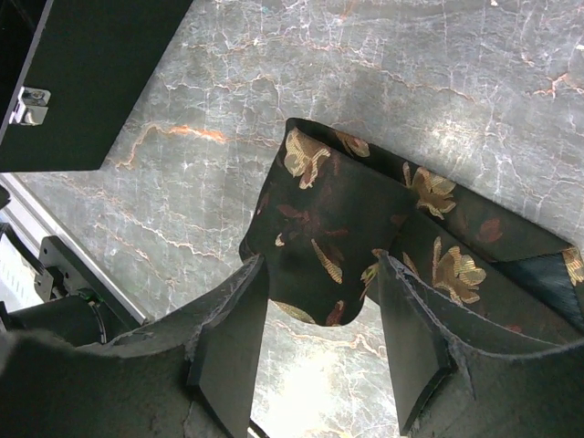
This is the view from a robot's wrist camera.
I want to know how far the surface at (538,251) is from the surface at (120,179).
A. 24.7 inches
B. 50.8 inches
C. 12.0 inches
D. 104.7 inches
C
Tell me the distance from the camera to the surface at (538,251).
A. 6.2 inches
B. 11.7 inches
A
The surface at (464,25) and the surface at (217,20): distance?
A. 6.1 inches
B. 3.0 inches
A
Which is farther out, the surface at (464,25) or the surface at (181,412)?
A. the surface at (181,412)
B. the surface at (464,25)
B
Okay, the surface at (370,111) versus the surface at (217,20): which one's closer to the camera?
A. the surface at (217,20)
B. the surface at (370,111)
B
Let me know how far beyond the surface at (373,282) the surface at (120,179) sits along the viewing direction.
A. 1.2 inches
B. 3.3 inches
C. 5.3 inches
D. 2.0 inches
C
Judging from the image, how far is the surface at (181,412) from the surface at (370,111)?
A. 14.8 inches
B. 6.9 inches
B
